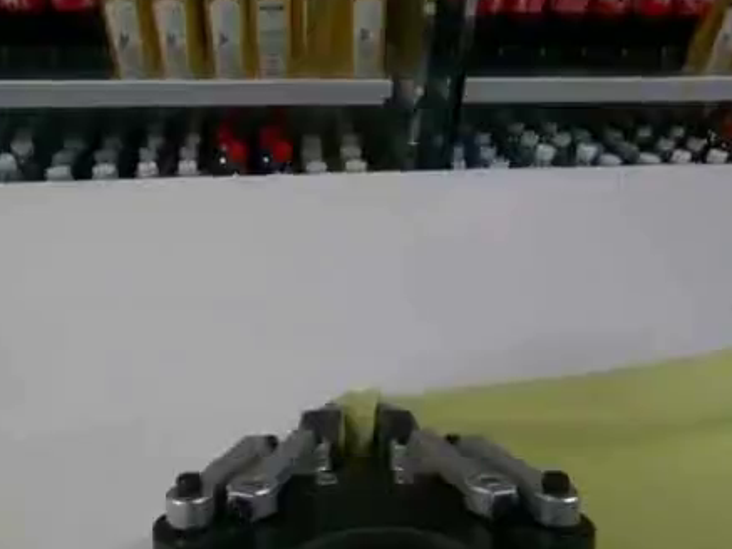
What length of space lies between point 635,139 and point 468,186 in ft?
2.705

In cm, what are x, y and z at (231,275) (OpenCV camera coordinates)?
(-7.1, 0.1, 28.9)

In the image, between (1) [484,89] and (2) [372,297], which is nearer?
(2) [372,297]

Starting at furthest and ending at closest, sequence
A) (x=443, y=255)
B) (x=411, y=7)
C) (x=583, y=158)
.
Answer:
(x=583, y=158) > (x=411, y=7) > (x=443, y=255)

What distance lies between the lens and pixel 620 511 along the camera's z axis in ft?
0.627

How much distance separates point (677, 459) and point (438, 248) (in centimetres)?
15.5

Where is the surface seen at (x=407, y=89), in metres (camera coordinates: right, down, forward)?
(0.062, -0.284, 0.865)

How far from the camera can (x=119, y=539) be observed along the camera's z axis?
6.75 inches

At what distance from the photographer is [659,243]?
32.7 centimetres

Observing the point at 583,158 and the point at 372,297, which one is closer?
the point at 372,297

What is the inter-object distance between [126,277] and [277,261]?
8.1cm

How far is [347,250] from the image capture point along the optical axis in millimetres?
311

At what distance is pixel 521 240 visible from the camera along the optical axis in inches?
12.82

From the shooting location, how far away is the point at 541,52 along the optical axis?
3.060ft

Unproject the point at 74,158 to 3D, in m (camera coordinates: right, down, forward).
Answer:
(-0.502, -0.201, 0.916)

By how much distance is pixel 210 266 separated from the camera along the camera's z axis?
29.5 centimetres

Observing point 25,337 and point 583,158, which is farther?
point 583,158

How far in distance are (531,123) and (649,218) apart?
76.1 cm

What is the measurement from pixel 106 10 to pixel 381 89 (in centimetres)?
42.5

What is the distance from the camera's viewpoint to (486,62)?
897 mm

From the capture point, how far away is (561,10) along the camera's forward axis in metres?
0.905

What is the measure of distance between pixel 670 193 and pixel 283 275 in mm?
261

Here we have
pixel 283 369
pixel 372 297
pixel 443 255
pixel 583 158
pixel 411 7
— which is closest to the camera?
pixel 283 369
